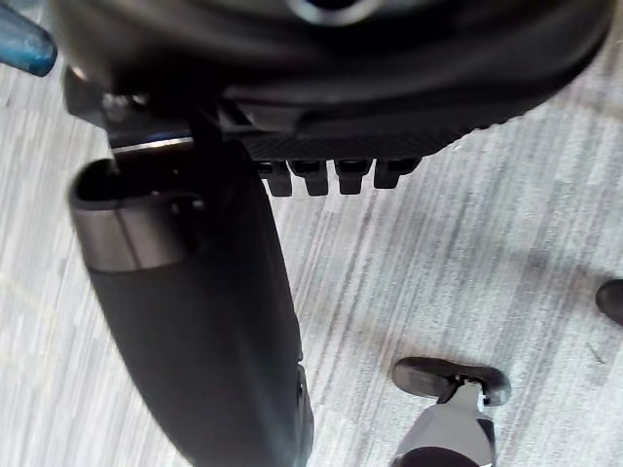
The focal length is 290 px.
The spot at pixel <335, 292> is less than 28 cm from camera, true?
No.
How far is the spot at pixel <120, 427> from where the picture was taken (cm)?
82.7
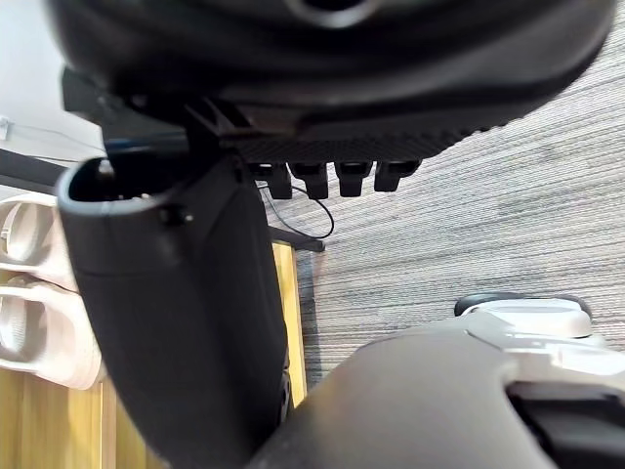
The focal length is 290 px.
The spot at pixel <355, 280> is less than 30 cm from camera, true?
No.
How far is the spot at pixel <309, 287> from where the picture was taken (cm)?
70.6
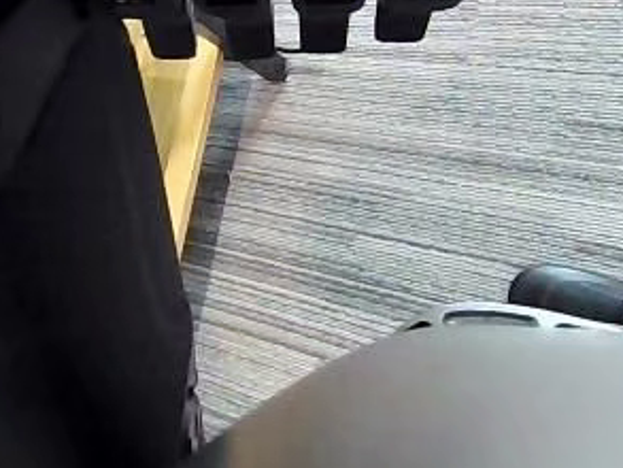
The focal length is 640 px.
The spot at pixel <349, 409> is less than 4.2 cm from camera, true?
No.
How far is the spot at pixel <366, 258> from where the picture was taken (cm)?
62.8
